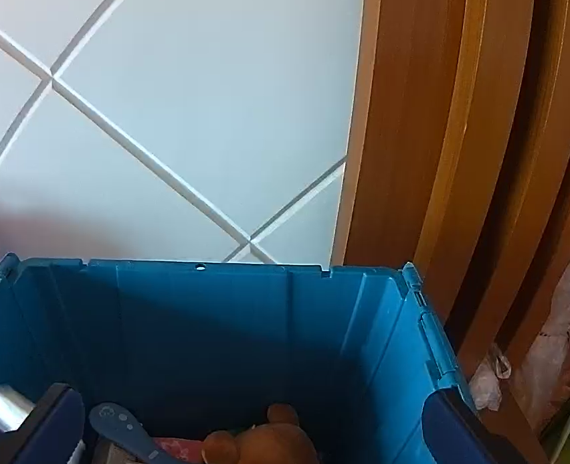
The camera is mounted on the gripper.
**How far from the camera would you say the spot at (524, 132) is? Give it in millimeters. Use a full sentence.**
Relative to the camera, the spot at (524, 132) sits at a depth of 538 millimetres.

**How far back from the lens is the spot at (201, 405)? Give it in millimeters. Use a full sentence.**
The estimated depth of the spot at (201, 405) from the camera is 456 millimetres.

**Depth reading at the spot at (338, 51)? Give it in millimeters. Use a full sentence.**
Measured from the camera, the spot at (338, 51) is 568 millimetres away.

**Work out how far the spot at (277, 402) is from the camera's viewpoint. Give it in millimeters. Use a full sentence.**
Measured from the camera, the spot at (277, 402) is 458 millimetres away.

